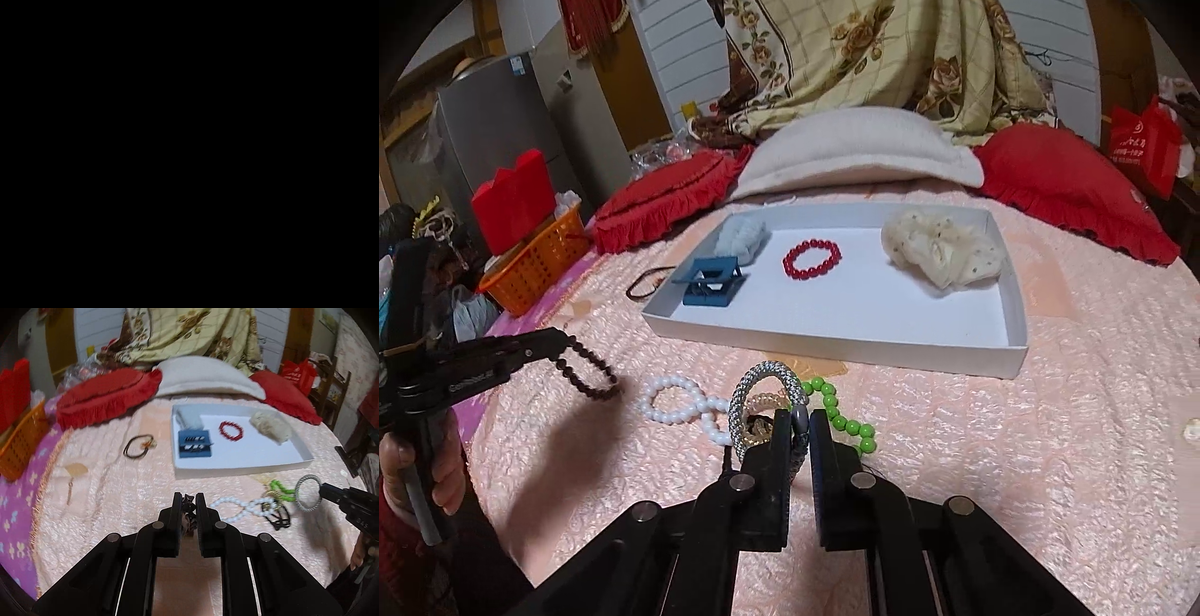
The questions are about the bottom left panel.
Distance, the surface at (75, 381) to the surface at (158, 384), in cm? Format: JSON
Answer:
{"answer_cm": 59.2}
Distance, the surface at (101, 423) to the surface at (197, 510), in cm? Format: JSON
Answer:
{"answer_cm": 37.6}
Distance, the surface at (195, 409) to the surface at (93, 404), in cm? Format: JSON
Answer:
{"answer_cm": 27.9}
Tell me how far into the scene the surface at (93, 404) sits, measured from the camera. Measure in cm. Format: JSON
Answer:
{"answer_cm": 30.8}
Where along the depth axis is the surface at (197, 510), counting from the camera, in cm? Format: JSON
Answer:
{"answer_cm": 9.5}
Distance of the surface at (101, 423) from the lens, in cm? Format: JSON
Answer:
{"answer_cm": 34.4}
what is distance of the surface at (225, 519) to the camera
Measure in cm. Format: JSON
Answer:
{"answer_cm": 20.4}
